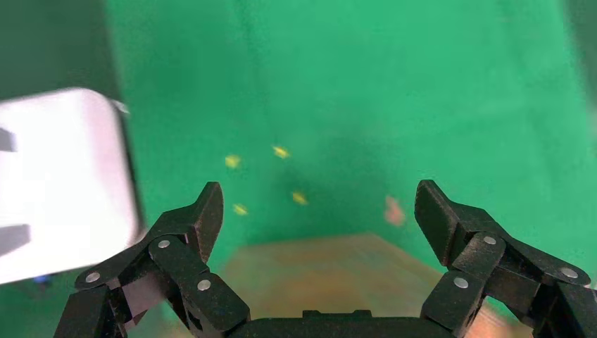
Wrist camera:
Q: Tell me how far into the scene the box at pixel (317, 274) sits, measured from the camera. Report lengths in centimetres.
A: around 39.4 centimetres
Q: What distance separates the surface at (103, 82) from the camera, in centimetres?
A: around 43.7 centimetres
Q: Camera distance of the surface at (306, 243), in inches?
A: around 16.1 inches
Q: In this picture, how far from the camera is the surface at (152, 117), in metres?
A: around 0.429 metres
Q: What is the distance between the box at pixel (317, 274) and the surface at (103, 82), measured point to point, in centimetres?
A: around 40.2 centimetres
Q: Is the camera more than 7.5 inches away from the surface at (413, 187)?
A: yes
